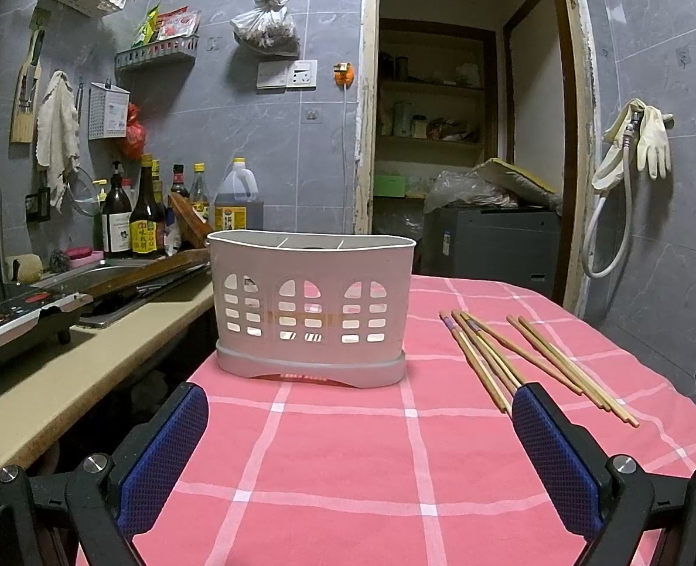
farther item, the white slotted utensil holder at [310, 307] vs the pink checked tablecloth at [343, 474]: white slotted utensil holder
camera range to pixel [96, 52] (centimetres): 68.3
pixel [527, 499] distance from viewpoint (centimetres): 17.2
pixel [527, 499] → the pink checked tablecloth at [343, 474] length (centimetres): 11.8
pixel [550, 44] z-depth (centimetres): 124.3
the white slotted utensil holder at [310, 307] ↔ pixel [442, 86] distance (centimetres): 223.2
